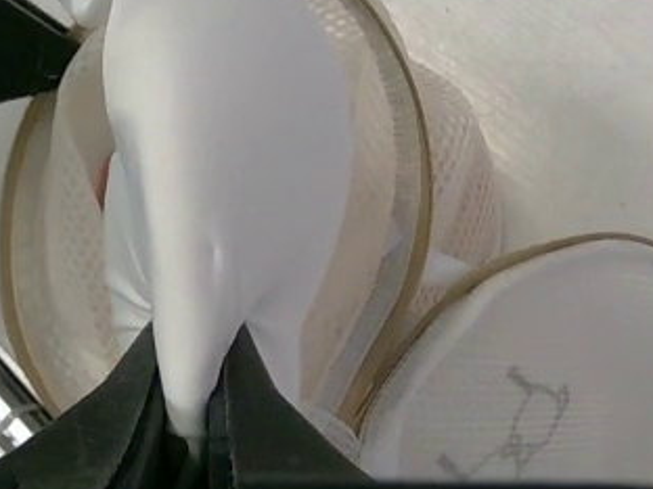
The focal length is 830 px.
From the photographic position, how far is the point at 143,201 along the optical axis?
0.373ft

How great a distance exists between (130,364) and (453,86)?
275 millimetres

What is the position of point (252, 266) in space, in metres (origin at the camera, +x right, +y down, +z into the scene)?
(-0.011, 0.003, 0.123)

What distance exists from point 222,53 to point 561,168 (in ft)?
0.85

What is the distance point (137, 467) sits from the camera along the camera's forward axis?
0.260 ft

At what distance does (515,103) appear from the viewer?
35.9cm

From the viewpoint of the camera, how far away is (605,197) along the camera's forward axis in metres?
0.35

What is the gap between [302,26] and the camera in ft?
0.45

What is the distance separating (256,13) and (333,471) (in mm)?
74

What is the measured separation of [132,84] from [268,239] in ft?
0.10

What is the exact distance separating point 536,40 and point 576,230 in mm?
83

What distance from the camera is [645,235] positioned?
1.132 ft

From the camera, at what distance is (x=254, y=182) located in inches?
4.87

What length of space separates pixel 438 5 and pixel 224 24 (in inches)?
10.52

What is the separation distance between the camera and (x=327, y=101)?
144 mm

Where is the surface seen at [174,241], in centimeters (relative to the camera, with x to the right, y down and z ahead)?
(-2.1, 0.0, 11.1)

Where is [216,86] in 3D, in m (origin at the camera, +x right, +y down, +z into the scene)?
(-0.016, -0.023, 0.117)

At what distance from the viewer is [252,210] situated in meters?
0.12
